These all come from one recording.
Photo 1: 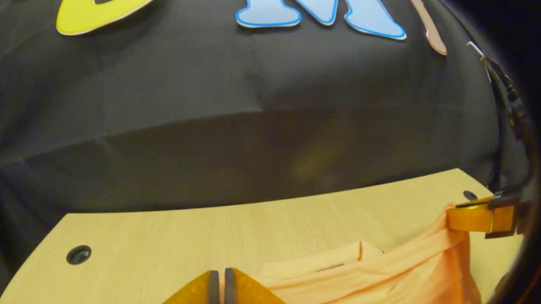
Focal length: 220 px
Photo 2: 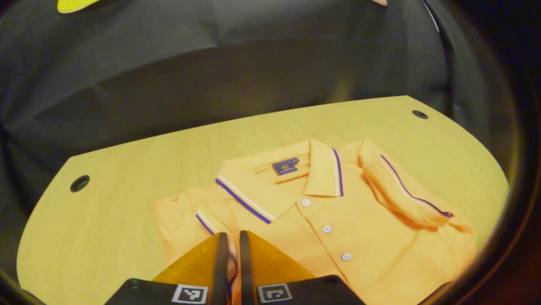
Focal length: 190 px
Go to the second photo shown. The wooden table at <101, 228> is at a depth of 15.6 cm.
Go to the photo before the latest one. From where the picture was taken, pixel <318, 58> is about 32.7 cm away.
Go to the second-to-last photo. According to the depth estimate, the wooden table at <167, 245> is 26.3 cm from the camera.
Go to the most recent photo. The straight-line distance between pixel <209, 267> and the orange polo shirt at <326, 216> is 13.4 cm.
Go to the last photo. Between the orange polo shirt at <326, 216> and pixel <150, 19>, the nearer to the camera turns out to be the orange polo shirt at <326, 216>.
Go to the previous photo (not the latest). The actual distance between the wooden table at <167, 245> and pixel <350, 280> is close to 26.5 cm.
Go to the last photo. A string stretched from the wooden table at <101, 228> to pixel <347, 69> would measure 63.1 cm.
